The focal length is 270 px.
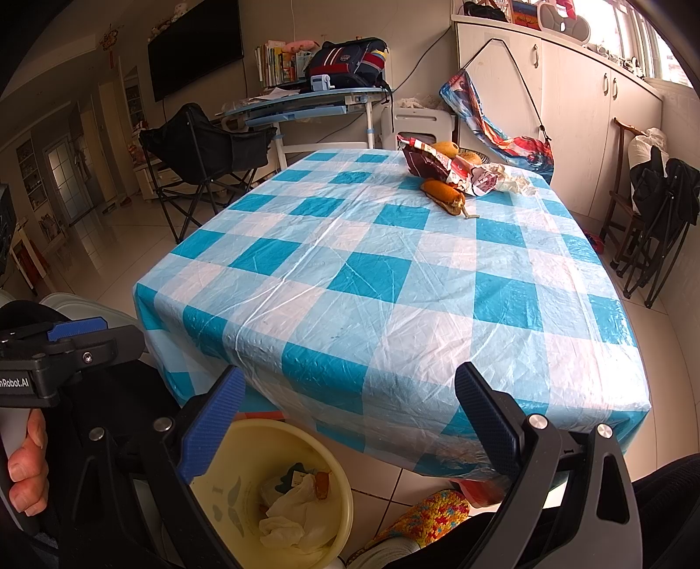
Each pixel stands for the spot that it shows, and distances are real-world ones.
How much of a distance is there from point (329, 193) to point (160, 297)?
254 millimetres

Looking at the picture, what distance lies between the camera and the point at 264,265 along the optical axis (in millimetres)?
236

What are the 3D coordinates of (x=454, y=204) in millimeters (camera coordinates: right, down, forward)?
(118, -101, 278)

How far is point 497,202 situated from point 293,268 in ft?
0.90

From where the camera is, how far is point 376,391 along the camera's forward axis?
145 millimetres

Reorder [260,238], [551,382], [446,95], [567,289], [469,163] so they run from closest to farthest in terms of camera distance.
1. [551,382]
2. [567,289]
3. [260,238]
4. [469,163]
5. [446,95]

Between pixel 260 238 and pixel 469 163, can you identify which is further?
pixel 469 163

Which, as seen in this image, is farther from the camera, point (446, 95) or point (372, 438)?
point (446, 95)

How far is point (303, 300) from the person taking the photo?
19.7cm

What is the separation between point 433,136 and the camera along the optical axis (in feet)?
3.62

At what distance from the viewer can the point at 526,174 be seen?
1.294 ft

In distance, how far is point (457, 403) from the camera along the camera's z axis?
0.13 m

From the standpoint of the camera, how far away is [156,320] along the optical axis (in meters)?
0.24

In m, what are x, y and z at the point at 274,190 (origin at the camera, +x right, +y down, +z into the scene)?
(-0.117, -0.160, 0.387)

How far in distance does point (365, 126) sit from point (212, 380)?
1527mm

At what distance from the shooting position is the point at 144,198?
6.787 ft

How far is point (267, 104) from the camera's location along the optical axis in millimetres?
1032

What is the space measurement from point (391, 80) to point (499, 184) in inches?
50.82

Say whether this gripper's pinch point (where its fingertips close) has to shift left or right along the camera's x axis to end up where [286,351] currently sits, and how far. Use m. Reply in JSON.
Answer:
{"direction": "left", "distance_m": 0.041}

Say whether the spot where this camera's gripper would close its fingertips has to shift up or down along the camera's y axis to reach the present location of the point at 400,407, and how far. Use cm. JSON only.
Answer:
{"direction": "down", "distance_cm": 2.9}

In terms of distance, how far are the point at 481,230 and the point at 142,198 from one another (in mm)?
3390

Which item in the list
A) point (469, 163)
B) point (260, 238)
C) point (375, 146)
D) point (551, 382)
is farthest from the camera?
point (375, 146)

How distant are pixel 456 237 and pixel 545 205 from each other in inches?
7.72

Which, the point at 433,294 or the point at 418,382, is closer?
the point at 418,382

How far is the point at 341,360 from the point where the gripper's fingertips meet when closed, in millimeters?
27

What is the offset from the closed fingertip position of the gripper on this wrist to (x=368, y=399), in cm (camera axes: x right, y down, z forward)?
(1.0, 2.6, 2.2)

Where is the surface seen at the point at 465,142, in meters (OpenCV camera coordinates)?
(0.551, -0.719, 1.054)
